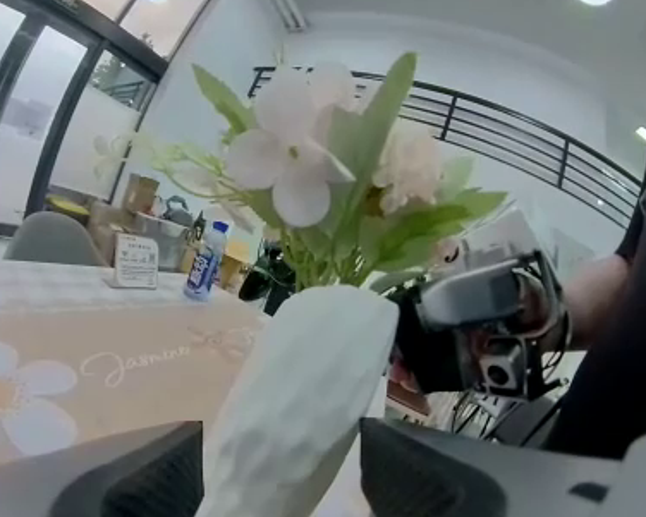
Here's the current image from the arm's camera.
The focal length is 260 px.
<question>From where the camera stands, is pixel 162,375 or pixel 456,313 closer?
a) pixel 162,375
b) pixel 456,313</question>
<answer>b</answer>
<question>I want the one farther from the camera, pixel 505,229 or pixel 432,69.
a) pixel 505,229
b) pixel 432,69</question>
<answer>b</answer>
<question>What's the depth of pixel 476,349 in this frame?
a) 0.103 meters
b) 0.191 meters
c) 0.353 meters
d) 0.056 meters</question>
<answer>b</answer>
<question>How far from pixel 210,366 is pixel 505,229?
a) 0.402 meters
b) 0.260 meters</question>
<answer>a</answer>
